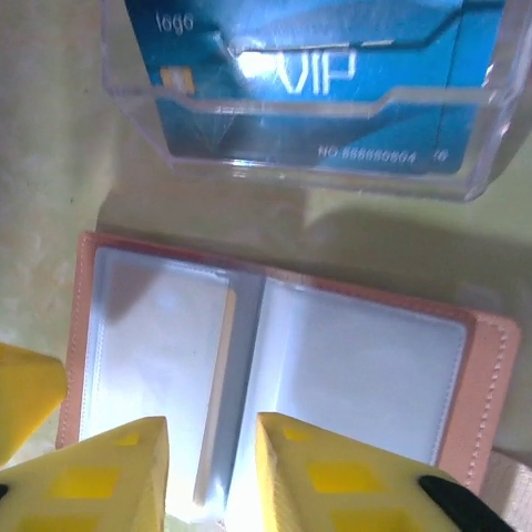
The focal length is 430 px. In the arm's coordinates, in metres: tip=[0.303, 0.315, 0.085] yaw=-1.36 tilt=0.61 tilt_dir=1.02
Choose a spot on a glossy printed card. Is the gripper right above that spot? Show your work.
Glossy printed card: at (311, 78)
Where the gripper would land: (287, 371)
Offset right in the image ≈ 0.014 m
Offset up in the image ≈ 0.086 m
Image right, in the arm's axes = (cos(yaw), sin(yaw)) = (cos(-1.36), sin(-1.36)) = (0.209, -0.978)
Image up, in the arm's axes = (-sin(yaw), cos(yaw)) = (0.978, 0.209)
Move = offset right × image right + offset up × image up = 0.014 × (0.209, -0.978) + 0.086 × (0.978, 0.209) = (0.087, 0.004) m
New position = tip + move = (0.303, 0.315) + (0.087, 0.004) = (0.390, 0.319) m
Length of the move = √(0.087² + 0.004²) = 0.087 m
Lined up (within 0.02 m)? 0.087 ≥ 0.02, so no
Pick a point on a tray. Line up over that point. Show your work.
Tray: at (323, 183)
Where the gripper would land: (287, 371)
Offset right in the image ≈ 0.010 m
Offset up in the image ≈ 0.062 m
Image right, in the arm's axes = (cos(yaw), sin(yaw)) = (cos(-1.36), sin(-1.36)) = (0.209, -0.978)
Image up, in the arm's axes = (-sin(yaw), cos(yaw)) = (0.978, 0.209)
Move = offset right × image right + offset up × image up = 0.010 × (0.209, -0.978) + 0.062 × (0.978, 0.209) = (0.063, 0.003) m
New position = tip + move = (0.303, 0.315) + (0.063, 0.003) = (0.366, 0.318) m
Length of the move = √(0.063² + 0.003²) = 0.063 m
Lined up to begin with (within 0.02 m)? 0.063 ≥ 0.02, so no
